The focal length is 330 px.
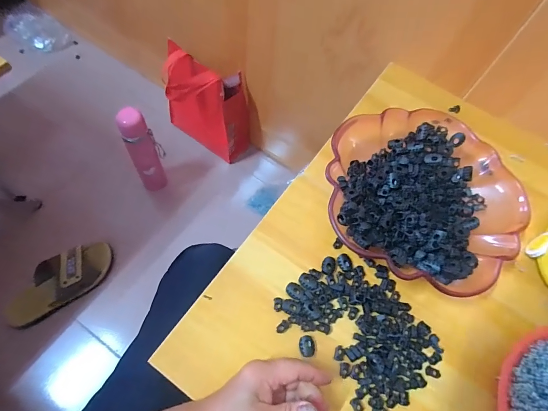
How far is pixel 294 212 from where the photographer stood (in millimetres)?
450

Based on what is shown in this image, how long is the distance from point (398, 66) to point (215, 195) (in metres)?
0.623

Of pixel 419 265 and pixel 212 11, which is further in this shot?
pixel 212 11

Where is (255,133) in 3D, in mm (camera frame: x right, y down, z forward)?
(-55, -217, 1003)

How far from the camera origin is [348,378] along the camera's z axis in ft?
1.178

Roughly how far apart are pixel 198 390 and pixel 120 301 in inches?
24.16

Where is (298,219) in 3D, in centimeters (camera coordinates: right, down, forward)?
(3.3, 1.9, 44.7)

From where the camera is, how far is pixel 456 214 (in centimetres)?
44.8

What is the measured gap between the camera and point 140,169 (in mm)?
872

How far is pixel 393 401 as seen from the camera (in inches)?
13.82

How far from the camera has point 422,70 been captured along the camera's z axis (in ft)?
1.856

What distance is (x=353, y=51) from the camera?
24.45 inches

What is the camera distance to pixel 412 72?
1.880ft

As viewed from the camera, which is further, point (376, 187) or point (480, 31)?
point (480, 31)

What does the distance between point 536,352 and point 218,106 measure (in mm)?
817

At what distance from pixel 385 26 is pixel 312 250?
15.93 inches

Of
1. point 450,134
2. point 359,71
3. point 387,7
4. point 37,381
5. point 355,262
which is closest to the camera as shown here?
point 355,262

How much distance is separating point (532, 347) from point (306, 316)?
26.0 cm

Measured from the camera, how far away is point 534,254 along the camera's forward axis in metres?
0.431

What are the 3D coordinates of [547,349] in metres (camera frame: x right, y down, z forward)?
(0.310, 0.164, 0.374)

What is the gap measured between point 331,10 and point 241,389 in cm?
61.4

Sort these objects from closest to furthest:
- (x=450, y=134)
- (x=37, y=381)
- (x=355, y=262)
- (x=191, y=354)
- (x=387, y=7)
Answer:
(x=191, y=354)
(x=355, y=262)
(x=450, y=134)
(x=387, y=7)
(x=37, y=381)
